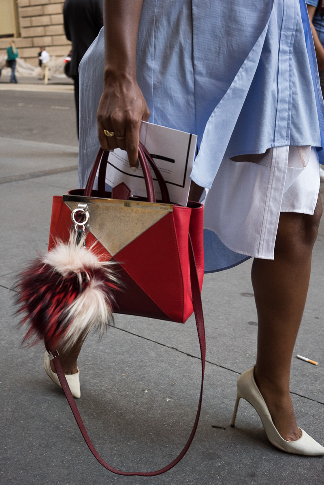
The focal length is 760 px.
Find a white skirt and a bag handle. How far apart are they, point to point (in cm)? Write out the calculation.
White skirt: pixel (261, 198), depth ~ 138.4 cm
Bag handle: pixel (202, 352), depth ~ 133.7 cm
Difference across the image ~ 29.4 cm
Depth difference = 138.4 - 133.7 = 4.7 cm
Distance = sqrt(difference across the image**2 + depth difference**2) = sqrt(29.4**2 + 4.7**2) = 29.8 cm
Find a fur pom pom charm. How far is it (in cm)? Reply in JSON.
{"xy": [66, 294], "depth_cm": 124.2}
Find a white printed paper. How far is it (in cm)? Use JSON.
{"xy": [164, 157], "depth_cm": 134.9}
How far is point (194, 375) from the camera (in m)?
1.765
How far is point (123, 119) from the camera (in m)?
1.291
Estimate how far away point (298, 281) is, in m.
1.461
